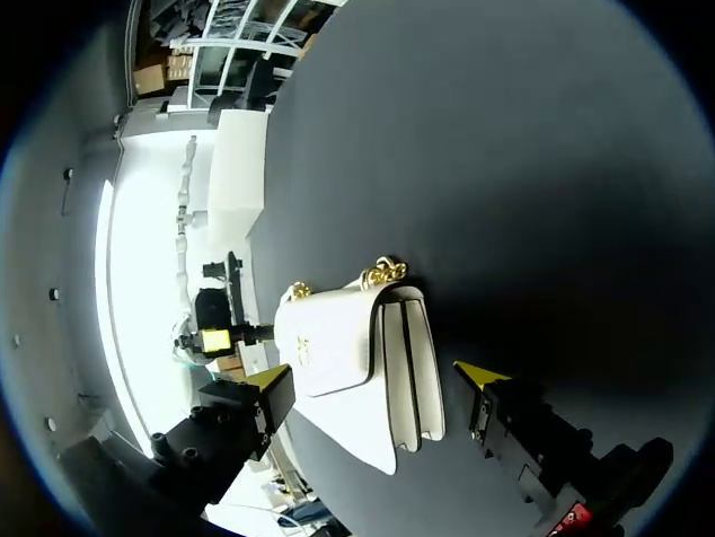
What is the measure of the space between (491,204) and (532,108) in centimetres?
6.7

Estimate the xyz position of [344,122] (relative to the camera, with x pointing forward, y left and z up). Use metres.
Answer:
(0.236, 0.017, 0.167)

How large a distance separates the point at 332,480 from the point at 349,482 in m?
0.116

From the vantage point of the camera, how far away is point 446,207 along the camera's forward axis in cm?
14.3

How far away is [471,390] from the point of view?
0.272ft

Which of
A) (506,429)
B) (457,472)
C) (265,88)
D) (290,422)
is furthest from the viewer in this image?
(265,88)

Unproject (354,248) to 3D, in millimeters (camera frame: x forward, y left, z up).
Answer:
(230, 3, 19)

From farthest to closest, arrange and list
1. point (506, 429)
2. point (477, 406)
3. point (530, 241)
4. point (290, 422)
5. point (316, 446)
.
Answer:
point (290, 422) > point (316, 446) > point (530, 241) > point (477, 406) > point (506, 429)

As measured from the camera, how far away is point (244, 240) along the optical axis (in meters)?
0.829

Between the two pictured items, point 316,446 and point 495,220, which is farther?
point 316,446

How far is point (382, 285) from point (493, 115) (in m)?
0.128

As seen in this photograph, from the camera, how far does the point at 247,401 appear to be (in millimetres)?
65

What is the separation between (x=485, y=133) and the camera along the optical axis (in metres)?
0.112

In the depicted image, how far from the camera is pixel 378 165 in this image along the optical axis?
0.638ft

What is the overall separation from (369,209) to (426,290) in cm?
9.2

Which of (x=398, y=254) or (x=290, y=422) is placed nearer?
(x=398, y=254)

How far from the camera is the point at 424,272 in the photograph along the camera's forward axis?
0.161 m

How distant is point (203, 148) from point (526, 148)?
332.7 cm

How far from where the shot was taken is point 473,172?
123 millimetres

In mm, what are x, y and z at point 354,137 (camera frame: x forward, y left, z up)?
(221, 5, 136)

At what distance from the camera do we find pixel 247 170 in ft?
1.705

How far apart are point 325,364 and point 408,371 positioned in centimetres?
6.4

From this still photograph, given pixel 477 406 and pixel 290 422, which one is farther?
pixel 290 422
